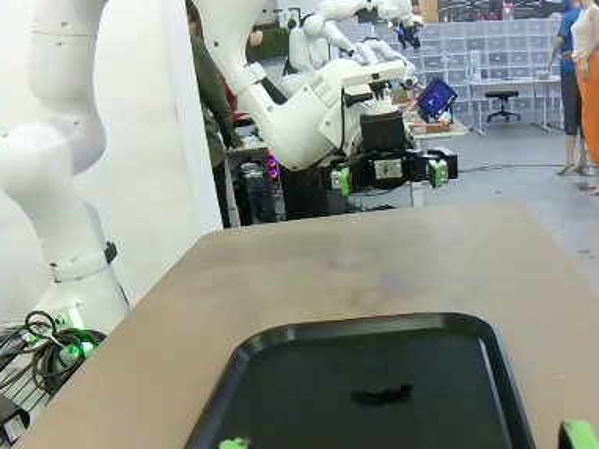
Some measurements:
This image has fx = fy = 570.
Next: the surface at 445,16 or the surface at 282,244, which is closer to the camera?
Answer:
The surface at 282,244
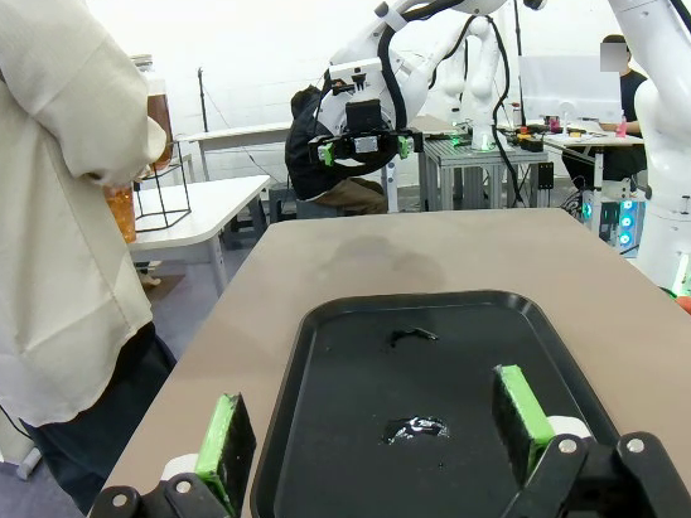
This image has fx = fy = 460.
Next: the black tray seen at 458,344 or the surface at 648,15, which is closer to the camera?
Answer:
The black tray seen at 458,344
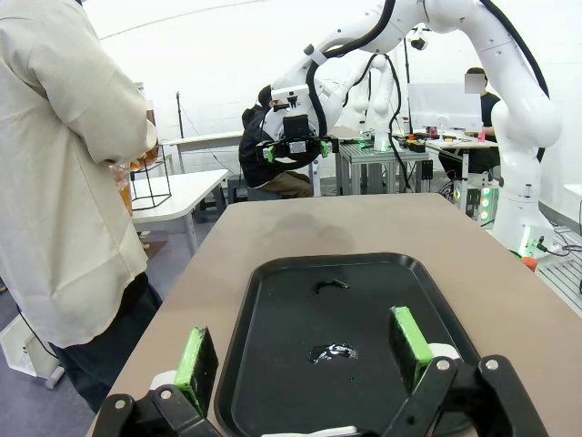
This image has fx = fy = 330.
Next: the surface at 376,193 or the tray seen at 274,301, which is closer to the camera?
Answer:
The tray seen at 274,301
